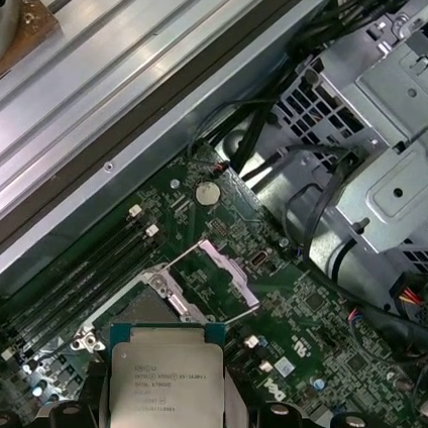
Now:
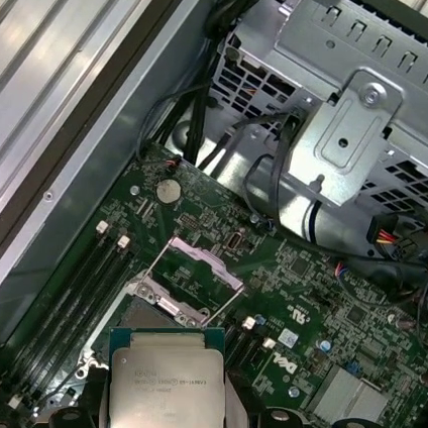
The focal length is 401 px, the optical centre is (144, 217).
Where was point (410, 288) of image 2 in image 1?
[416, 352]
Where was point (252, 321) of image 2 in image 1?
[255, 341]
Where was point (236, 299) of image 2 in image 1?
[247, 315]
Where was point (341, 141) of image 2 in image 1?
[396, 191]
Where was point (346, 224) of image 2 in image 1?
[370, 273]
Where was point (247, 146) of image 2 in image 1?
[295, 171]
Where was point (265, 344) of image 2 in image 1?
[262, 367]
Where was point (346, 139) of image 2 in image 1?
[402, 190]
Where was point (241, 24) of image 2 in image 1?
[328, 50]
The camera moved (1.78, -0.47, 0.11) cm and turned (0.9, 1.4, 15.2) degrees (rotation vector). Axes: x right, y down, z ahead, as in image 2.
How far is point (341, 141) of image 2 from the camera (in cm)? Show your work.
Match in image 1: (396, 191)
Lens distortion: small
Corrected for the turn = (396, 191) rotated by (-0.9, -1.4, -15.2) degrees = (368, 135)
Disparity in x = 368 - 341 = 27 px
Pixels from centre = 368 - 144 = 224 px
Depth = (focal length * move right - pixels from centre * move ahead) / disparity = (401 * 1.78 - 224 * 0.11) / 27 = (713.78 - 24.64) / 27 = 689.14 / 27 = 25.5 cm
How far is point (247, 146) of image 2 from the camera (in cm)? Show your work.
Match in image 1: (295, 171)
Lens distortion: small
Corrected for the turn = (295, 171) rotated by (-0.9, -1.4, -15.2) degrees = (267, 141)
Disparity in x = 267 - 247 = 20 px
Pixels from centre = 267 - 144 = 123 px
Depth = (focal length * move right - pixels from centre * move ahead) / disparity = (401 * 1.78 - 123 * 0.11) / 20 = (713.78 - 13.53) / 20 = 700.25 / 20 = 35.0 cm
